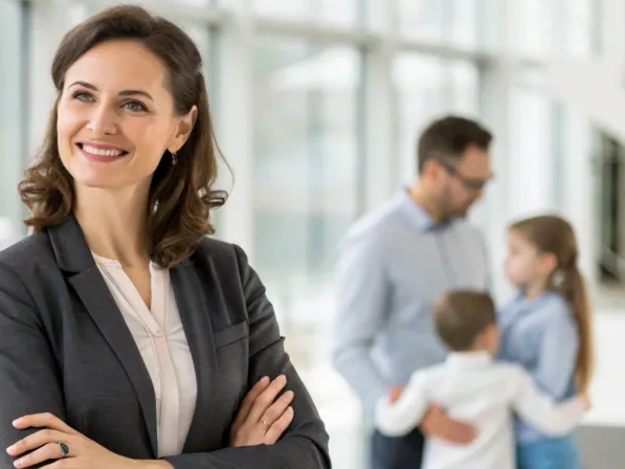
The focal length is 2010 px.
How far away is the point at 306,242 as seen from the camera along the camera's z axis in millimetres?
10081

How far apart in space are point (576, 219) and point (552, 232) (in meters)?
7.99

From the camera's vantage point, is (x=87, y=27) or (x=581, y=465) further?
(x=581, y=465)

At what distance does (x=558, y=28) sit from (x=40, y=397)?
11.6 meters

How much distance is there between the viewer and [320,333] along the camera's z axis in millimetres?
10219

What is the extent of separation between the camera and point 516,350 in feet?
22.3

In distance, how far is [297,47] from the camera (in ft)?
32.4

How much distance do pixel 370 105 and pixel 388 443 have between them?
457cm

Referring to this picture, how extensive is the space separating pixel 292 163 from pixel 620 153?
563cm

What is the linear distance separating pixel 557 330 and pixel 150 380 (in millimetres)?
3666

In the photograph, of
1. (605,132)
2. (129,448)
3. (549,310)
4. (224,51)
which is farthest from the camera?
(605,132)

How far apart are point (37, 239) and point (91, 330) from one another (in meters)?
0.20

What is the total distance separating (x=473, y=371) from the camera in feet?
20.8

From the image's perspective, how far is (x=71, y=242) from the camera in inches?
123

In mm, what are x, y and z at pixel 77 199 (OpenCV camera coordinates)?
(-376, -56, 3219)

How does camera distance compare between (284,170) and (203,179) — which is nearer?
(203,179)

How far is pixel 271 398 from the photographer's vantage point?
325cm

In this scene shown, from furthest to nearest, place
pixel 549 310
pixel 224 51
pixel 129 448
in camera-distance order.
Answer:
pixel 224 51
pixel 549 310
pixel 129 448

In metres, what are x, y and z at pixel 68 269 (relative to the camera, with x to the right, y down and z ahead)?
(-0.37, 0.05, 3.08)

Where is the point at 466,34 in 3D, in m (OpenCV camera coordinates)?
(0.94, -1.22, 12.28)

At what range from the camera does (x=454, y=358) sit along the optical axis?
6.34m

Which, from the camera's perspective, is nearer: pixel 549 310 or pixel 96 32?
pixel 96 32

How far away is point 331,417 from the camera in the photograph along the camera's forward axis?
33.5 feet
